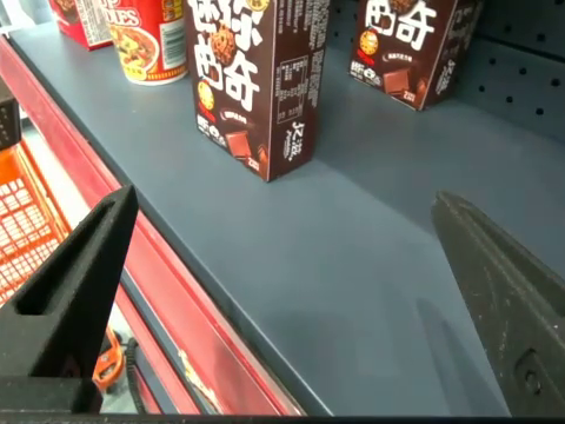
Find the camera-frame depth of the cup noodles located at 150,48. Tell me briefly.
Roughly 35.8 centimeters from the viewpoint.
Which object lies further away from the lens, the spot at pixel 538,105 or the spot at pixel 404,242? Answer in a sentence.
The spot at pixel 538,105 lies farther out.
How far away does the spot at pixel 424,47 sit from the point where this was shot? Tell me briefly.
Roughly 33.6 centimeters.
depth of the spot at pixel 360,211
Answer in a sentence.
It's 27.3 centimeters away.
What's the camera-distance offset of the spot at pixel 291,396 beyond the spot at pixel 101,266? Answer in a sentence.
It's 8.8 centimeters farther away.
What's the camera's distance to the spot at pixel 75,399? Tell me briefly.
6.0 centimeters or so.
